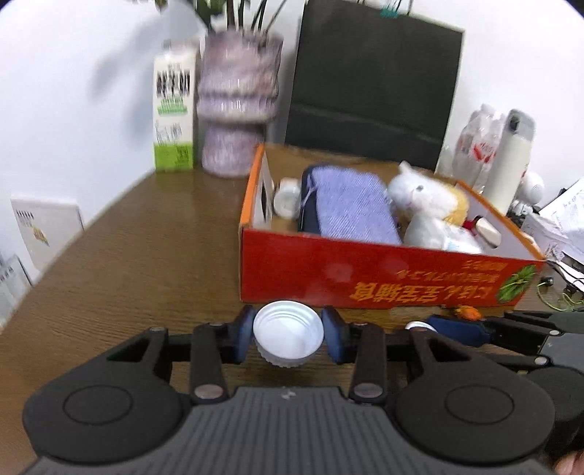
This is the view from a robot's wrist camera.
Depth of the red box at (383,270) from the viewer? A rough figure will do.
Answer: The camera is separated from the red box at (383,270) by 192mm.
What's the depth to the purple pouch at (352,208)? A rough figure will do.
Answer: Along the camera's viewing axis, the purple pouch at (352,208) is 269mm out.
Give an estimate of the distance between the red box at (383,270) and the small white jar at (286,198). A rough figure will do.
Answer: A straight line from the red box at (383,270) to the small white jar at (286,198) would be 165mm long.
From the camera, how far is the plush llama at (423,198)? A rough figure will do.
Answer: The plush llama at (423,198) is at a depth of 277mm.
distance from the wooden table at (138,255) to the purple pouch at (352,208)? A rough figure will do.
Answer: The estimated distance from the purple pouch at (352,208) to the wooden table at (138,255) is 222mm.
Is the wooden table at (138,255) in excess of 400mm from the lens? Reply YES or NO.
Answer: NO
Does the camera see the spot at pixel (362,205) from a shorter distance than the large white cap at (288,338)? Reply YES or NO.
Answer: NO
